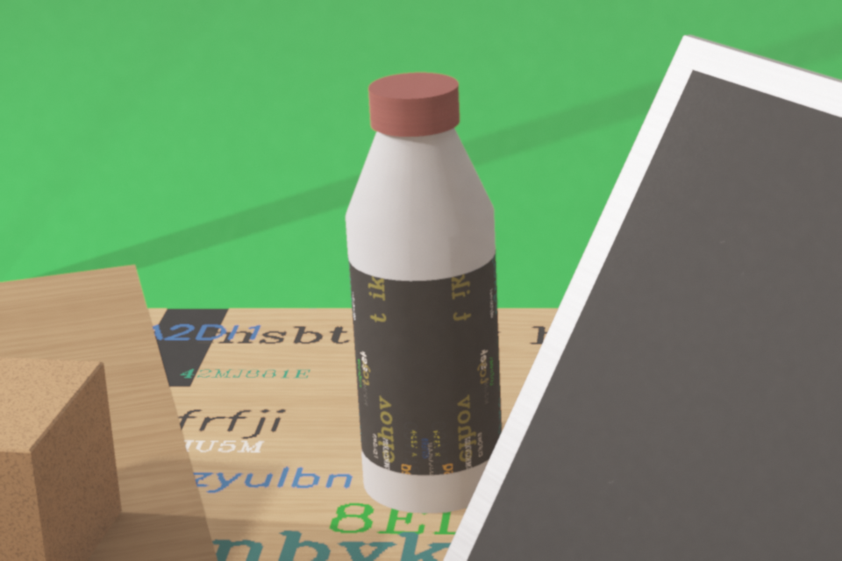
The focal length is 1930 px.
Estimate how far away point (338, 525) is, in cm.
67.1
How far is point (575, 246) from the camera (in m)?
2.544
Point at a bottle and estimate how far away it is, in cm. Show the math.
Position in the image: (423, 302)
Endpoints: (411, 72), (437, 512)
Span in the image = √((437 - 411)² + (512 - 72)²) = 441 px
Real span ≈ 15.3 cm
Depth = focal length · real span / span in the image = 1930 · 15.3 / 441 = 67.0 cm
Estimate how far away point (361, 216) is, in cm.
64.6
